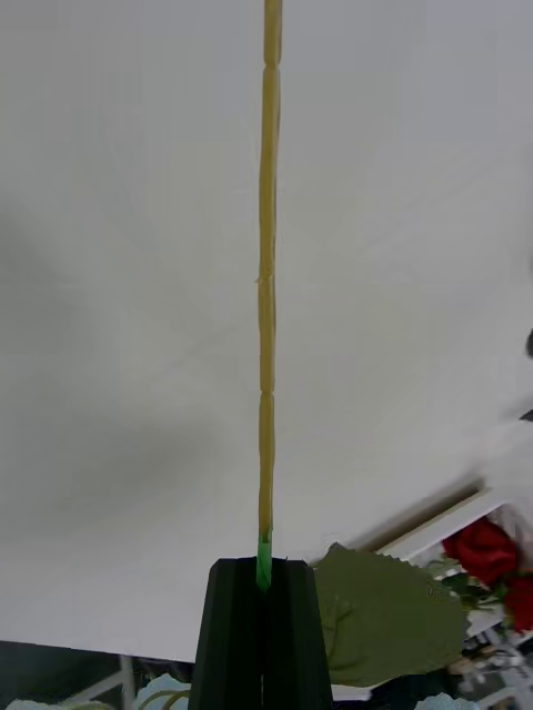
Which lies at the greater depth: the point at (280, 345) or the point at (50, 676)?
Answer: point at (50, 676)
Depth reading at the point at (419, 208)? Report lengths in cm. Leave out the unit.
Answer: 25.3
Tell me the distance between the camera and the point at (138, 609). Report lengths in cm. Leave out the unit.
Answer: 48.6
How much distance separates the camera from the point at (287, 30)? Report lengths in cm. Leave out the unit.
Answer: 17.4
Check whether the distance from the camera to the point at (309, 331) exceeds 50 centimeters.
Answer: No
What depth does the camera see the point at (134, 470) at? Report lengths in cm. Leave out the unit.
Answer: 32.4
